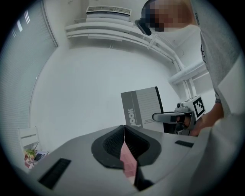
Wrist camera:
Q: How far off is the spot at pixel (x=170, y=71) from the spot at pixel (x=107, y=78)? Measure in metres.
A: 1.985 m
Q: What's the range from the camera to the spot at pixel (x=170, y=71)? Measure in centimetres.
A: 149.7 cm
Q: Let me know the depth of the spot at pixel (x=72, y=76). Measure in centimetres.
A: 76.7 cm
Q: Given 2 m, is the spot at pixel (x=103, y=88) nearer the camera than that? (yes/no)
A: Yes
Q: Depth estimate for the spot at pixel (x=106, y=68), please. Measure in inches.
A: 37.9 in
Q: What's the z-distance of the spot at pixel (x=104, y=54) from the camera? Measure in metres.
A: 1.054 m
